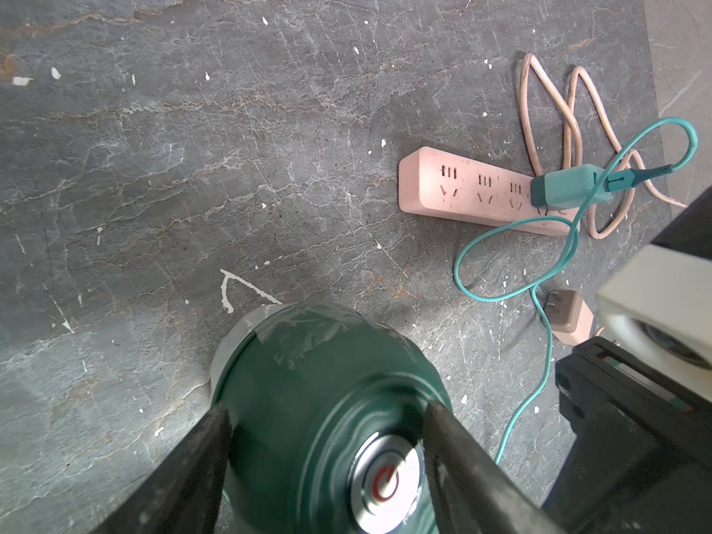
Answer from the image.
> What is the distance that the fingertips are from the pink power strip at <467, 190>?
20.9 centimetres
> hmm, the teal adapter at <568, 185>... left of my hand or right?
Right
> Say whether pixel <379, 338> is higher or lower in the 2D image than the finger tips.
Higher
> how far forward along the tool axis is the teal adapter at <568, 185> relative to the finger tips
18.5 centimetres
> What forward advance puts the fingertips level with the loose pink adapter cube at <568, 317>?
18.5 centimetres
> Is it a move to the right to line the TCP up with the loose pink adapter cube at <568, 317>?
Yes
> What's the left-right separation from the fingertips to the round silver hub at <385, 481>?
Right by 1.7 centimetres
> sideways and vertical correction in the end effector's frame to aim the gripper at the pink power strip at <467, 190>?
Right by 11.5 centimetres, up by 2.3 centimetres
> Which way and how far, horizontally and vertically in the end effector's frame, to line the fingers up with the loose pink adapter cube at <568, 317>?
Right by 25.1 centimetres, down by 10.4 centimetres
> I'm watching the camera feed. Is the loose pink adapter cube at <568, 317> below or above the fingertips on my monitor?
Above
